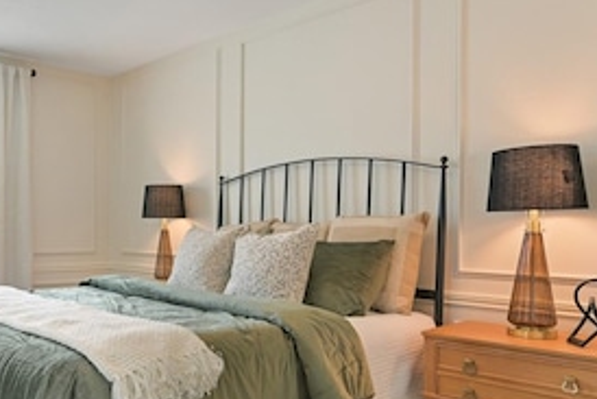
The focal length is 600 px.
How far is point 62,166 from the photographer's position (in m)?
4.78

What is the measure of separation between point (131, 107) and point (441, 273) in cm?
298

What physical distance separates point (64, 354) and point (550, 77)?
2.35m

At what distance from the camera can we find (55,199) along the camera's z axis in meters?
4.73

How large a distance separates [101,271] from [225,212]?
156 centimetres

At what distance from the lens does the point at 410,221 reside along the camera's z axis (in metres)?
3.18

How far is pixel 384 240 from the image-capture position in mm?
3053

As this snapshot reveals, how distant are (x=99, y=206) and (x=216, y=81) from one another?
5.37ft

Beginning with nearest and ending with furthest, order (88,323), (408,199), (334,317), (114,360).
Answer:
1. (114,360)
2. (88,323)
3. (334,317)
4. (408,199)

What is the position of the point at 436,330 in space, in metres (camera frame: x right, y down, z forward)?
(0.54, 0.55, 2.73)

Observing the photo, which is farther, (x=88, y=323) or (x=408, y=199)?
(x=408, y=199)

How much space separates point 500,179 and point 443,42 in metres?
0.91

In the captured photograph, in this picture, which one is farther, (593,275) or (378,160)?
(378,160)

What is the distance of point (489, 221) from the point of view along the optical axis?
10.2 feet

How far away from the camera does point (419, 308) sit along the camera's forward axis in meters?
3.27

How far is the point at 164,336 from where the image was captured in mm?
1826

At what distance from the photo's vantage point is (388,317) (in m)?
2.90

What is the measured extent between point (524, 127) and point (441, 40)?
1.99ft

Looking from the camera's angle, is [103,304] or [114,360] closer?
[114,360]

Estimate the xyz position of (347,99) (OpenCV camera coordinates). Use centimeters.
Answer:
(24, -56, 361)

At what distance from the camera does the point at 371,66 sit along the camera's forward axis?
352 centimetres

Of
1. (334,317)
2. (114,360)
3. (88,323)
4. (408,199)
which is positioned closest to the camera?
(114,360)

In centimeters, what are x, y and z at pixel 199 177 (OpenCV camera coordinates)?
(-75, -16, 441)
